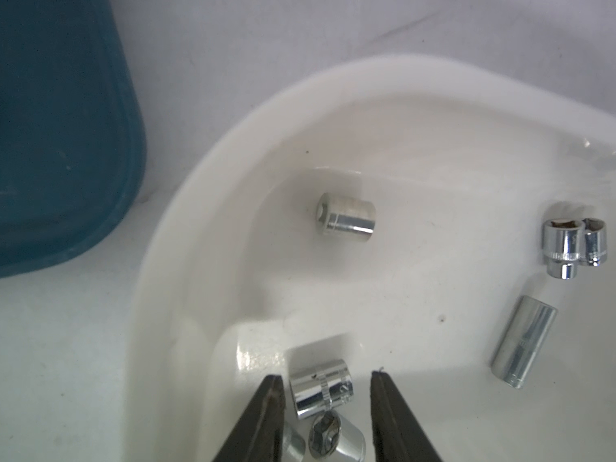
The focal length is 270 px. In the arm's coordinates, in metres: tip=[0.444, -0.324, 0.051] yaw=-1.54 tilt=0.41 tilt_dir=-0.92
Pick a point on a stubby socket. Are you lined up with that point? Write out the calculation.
Stubby socket: at (335, 447)
Spot straight below the gripper: (296, 338)
Gap right in the image ≈ 0.014 m
Gap up in the image ≈ -0.047 m
Image right, in the arm's axes = (cos(yaw), sin(yaw)) = (cos(-1.54), sin(-1.54)) = (0.031, -1.000)
Image up, in the arm's axes = (-sin(yaw), cos(yaw)) = (1.000, 0.031)
Move = gap right × image right + gap up × image up = 0.014 × (0.031, -1.000) + (-0.047) × (1.000, 0.031) = (-0.047, -0.015) m
Target = tip + move = (0.444, -0.324) + (-0.047, -0.015) = (0.397, -0.339) m
Distance to move = √((-0.047)² + (-0.015)²) = 0.049 m
Lined up (within 0.02 m)? 0.049 ≥ 0.02, so no
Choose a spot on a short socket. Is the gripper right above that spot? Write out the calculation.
Short socket: at (346, 218)
Spot straight below the gripper: (296, 338)
Gap right in the image ≈ 0.021 m
Gap up in the image ≈ 0.049 m
Image right, in the arm's axes = (cos(yaw), sin(yaw)) = (cos(-1.54), sin(-1.54)) = (0.031, -1.000)
Image up, in the arm's axes = (-sin(yaw), cos(yaw)) = (1.000, 0.031)
Move = gap right × image right + gap up × image up = 0.021 × (0.031, -1.000) + 0.049 × (1.000, 0.031) = (0.050, -0.019) m
Target = tip + move = (0.444, -0.324) + (0.050, -0.019) = (0.494, -0.343) m
Distance to move = √(0.050² + (-0.019)²) = 0.053 m
Lined up (within 0.02 m)? 0.053 ≥ 0.02, so no
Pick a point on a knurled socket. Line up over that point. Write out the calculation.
Knurled socket: at (321, 390)
Spot straight below the gripper: (296, 338)
Gap right in the image ≈ 0.009 m
Gap up in the image ≈ -0.022 m
Image right, in the arm's axes = (cos(yaw), sin(yaw)) = (cos(-1.54), sin(-1.54)) = (0.031, -1.000)
Image up, in the arm's axes = (-sin(yaw), cos(yaw)) = (1.000, 0.031)
Move = gap right × image right + gap up × image up = 0.009 × (0.031, -1.000) + (-0.022) × (1.000, 0.031) = (-0.022, -0.010) m
Target = tip + move = (0.444, -0.324) + (-0.022, -0.010) = (0.422, -0.334) m
Distance to move = √((-0.022)² + (-0.010)²) = 0.024 m
Already lined up (within 0.02 m)? 0.024 ≥ 0.02, so no
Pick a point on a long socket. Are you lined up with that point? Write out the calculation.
Long socket: at (523, 341)
Spot straight below the gripper: (296, 338)
Gap right in the image ≈ 0.127 m
Gap up in the image ≈ -0.023 m
Image right, in the arm's axes = (cos(yaw), sin(yaw)) = (cos(-1.54), sin(-1.54)) = (0.031, -1.000)
Image up, in the arm's axes = (-sin(yaw), cos(yaw)) = (1.000, 0.031)
Move = gap right × image right + gap up × image up = 0.127 × (0.031, -1.000) + (-0.023) × (1.000, 0.031) = (-0.019, -0.128) m
Target = tip + move = (0.444, -0.324) + (-0.019, -0.128) = (0.425, -0.452) m
Distance to move = √((-0.019)² + (-0.128)²) = 0.129 m
Lined up (within 0.02 m)? 0.129 ≥ 0.02, so no
